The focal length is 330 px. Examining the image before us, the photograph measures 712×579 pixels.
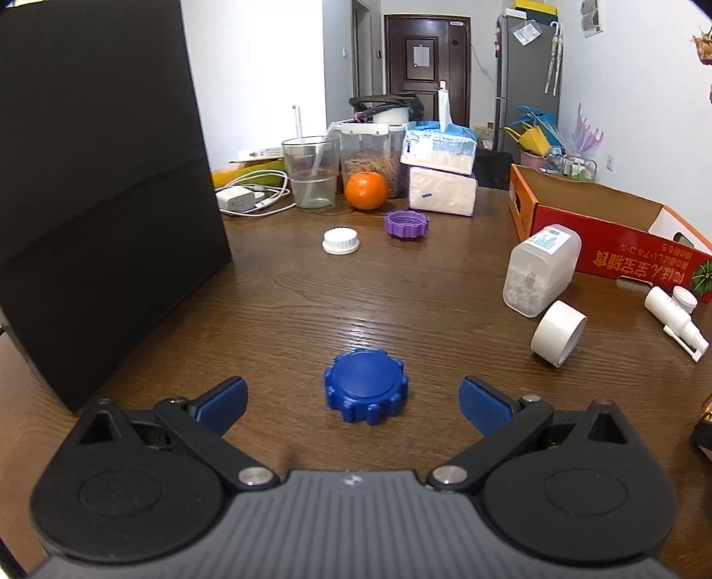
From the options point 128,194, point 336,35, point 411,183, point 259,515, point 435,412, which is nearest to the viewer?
point 259,515

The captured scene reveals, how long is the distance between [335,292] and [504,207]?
365 mm

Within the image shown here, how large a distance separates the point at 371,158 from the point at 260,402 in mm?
428

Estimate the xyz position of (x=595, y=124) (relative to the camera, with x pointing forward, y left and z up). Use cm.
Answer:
(154.2, -158.4, 113.3)

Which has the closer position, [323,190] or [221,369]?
[221,369]

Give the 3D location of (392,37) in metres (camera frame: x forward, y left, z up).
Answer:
(3.604, -0.534, 3.634)

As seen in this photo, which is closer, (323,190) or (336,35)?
(323,190)

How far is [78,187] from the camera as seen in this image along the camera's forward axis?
176 mm

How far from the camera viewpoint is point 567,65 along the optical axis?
1848 mm

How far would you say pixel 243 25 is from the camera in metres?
2.09

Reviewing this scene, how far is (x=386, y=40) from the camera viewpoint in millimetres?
3645

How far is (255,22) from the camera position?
6.772 ft

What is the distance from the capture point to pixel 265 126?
8.682 feet

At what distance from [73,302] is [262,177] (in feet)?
1.52

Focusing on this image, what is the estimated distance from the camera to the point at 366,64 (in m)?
3.31

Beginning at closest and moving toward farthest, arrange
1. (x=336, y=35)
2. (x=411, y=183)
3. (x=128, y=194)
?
(x=128, y=194) → (x=411, y=183) → (x=336, y=35)

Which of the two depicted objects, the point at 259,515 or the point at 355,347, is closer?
the point at 259,515

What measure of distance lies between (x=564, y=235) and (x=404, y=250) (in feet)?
0.60

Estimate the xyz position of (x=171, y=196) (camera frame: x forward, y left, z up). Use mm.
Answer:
(274, 176, 97)

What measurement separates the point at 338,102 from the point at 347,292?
9.791 ft

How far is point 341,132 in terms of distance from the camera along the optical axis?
49.4 centimetres

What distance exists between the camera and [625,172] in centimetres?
123.4

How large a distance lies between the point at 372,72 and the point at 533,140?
95.84 inches
